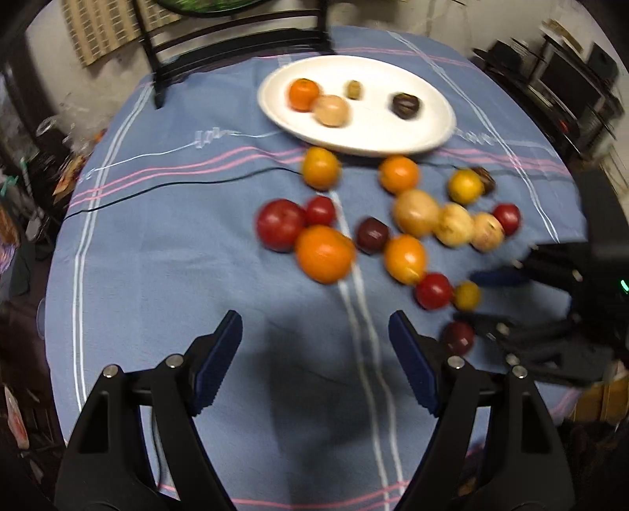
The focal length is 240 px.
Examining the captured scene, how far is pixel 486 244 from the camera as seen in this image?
0.186m

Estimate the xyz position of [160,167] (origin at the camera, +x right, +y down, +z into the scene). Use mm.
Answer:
(-189, -101, 242)

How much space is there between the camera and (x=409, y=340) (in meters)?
0.089

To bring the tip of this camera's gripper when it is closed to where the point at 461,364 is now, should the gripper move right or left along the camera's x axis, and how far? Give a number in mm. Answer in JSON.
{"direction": "right", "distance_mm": 53}

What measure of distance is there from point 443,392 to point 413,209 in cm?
15.9

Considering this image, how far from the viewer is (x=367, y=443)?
0.134 m

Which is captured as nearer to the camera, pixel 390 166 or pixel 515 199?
pixel 390 166

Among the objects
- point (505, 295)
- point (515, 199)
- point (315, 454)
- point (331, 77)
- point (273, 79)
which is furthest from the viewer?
point (331, 77)

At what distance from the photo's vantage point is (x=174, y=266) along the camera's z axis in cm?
19.5

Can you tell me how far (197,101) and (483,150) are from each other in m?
0.442

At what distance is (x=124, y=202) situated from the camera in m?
0.221

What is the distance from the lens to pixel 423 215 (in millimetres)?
190

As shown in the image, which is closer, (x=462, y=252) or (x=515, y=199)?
(x=462, y=252)

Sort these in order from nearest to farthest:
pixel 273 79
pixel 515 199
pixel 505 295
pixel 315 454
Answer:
pixel 315 454, pixel 505 295, pixel 515 199, pixel 273 79

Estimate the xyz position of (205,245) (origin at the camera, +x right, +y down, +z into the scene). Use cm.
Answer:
(-9.9, -0.3, 20.4)

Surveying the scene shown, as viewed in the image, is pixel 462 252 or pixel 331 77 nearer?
pixel 462 252

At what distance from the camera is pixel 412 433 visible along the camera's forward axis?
0.136 m

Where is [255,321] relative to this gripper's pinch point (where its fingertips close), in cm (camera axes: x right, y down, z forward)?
(-4.5, 2.2, 4.7)

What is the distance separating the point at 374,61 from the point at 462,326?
0.405m

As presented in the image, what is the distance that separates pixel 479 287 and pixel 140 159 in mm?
427

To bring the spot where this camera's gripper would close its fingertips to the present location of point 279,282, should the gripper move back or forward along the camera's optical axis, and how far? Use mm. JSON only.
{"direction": "forward", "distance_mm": 60}

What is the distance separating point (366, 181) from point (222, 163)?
0.514 feet

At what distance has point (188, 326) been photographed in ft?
0.573

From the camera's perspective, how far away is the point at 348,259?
0.172m

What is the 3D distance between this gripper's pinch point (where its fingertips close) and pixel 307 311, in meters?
0.053

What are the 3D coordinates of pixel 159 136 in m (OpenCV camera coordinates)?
(-0.225, -0.163, 0.270)

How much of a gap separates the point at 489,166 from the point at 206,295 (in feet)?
1.204
